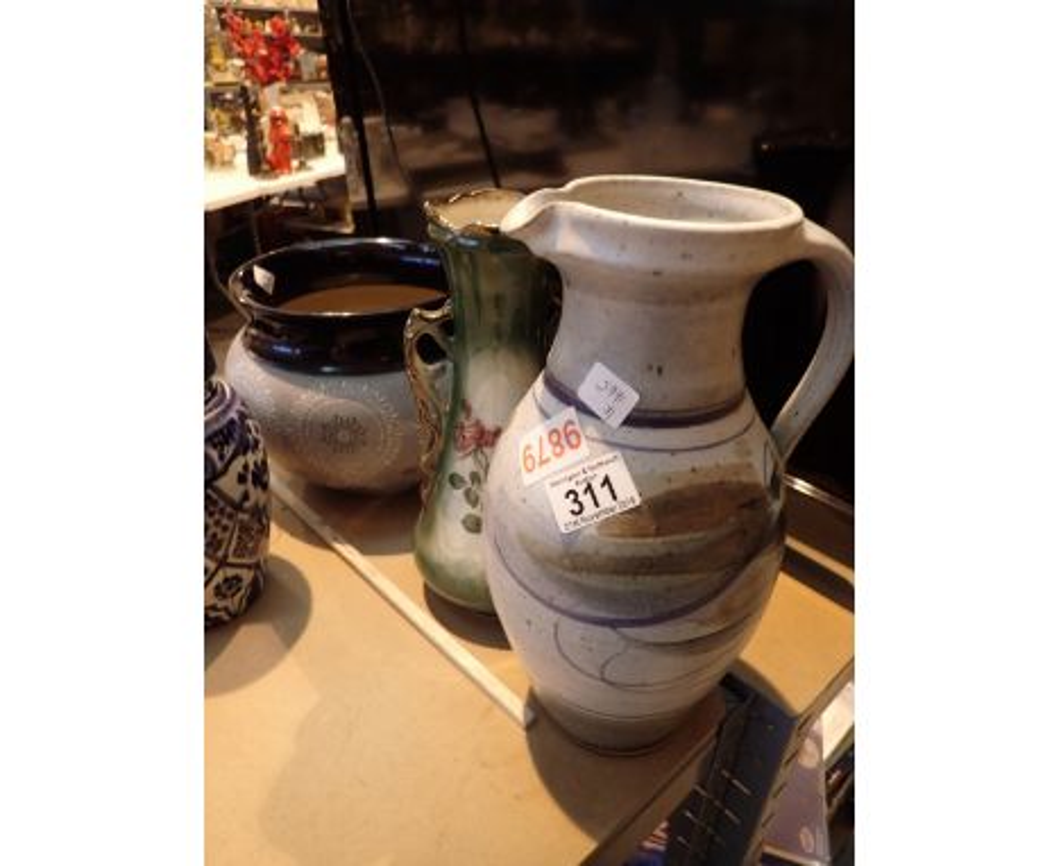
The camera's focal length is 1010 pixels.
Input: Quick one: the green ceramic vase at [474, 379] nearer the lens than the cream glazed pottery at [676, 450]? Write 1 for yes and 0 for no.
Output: 0
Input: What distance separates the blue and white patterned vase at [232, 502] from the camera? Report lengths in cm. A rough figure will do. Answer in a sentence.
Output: I'd say 66 cm.
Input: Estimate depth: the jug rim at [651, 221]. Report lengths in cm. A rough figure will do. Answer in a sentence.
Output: The camera is 48 cm from the jug rim at [651, 221].
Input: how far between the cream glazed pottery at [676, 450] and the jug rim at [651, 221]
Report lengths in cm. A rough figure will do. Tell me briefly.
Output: Around 12 cm, point to point.
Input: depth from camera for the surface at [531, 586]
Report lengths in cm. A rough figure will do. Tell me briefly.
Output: 54 cm from the camera.
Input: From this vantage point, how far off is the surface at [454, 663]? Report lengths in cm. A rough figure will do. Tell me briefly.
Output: Roughly 69 cm.
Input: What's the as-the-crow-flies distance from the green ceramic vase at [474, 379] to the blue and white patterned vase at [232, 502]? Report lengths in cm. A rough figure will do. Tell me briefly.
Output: Somewhere around 18 cm.
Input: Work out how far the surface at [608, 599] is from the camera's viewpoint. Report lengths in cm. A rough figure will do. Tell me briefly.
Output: Estimated at 52 cm.
